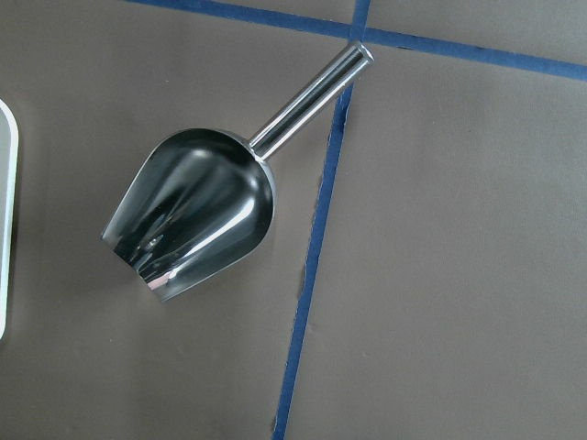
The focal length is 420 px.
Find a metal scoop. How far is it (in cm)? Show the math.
Position in the image: (196, 208)
Endpoints: (133, 267), (363, 45)
Size in pixels = sqrt((363 - 133)^2 + (267 - 45)^2) = 320 px
Real size: about 23.5 cm
Depth = focal length * real size / size in pixels = 420 * 23.5 / 320 = 30.8 cm
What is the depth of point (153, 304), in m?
0.353
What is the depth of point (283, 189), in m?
0.332
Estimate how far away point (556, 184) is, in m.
0.318
